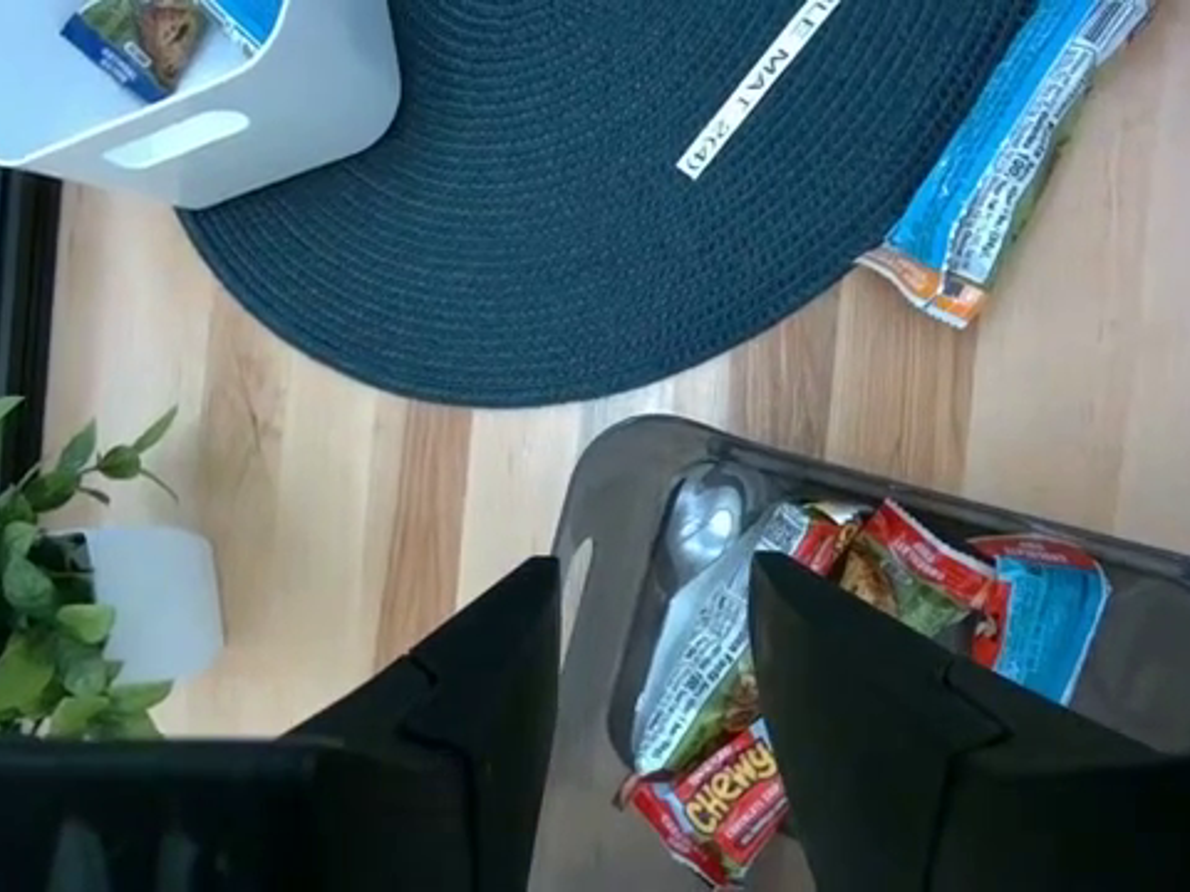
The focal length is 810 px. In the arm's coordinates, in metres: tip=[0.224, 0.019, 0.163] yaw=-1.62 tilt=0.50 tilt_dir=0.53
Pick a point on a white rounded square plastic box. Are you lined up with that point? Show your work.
White rounded square plastic box: pixel (273, 112)
Where the gripper would land: (764, 542)
Error right in the image ≈ -0.164 m
Error up in the image ≈ 0.152 m
Image right, in the arm's axes = (cos(yaw), sin(yaw)) = (cos(-1.62), sin(-1.62)) = (-0.049, -0.999)
Image up, in the arm's axes = (-sin(yaw), cos(yaw)) = (0.999, -0.049)
Move = error right · image right + error up · image up = -0.164 · (-0.049, -0.999) + 0.152 · (0.999, -0.049) = (0.160, 0.156) m
Target = tip + move = (0.224, 0.019) + (0.160, 0.156) = (0.384, 0.175) m
Length of the move = √(0.160² + 0.156²) = 0.223 m
Lined up (within 0.02 m)? 0.223 ≥ 0.02, so no
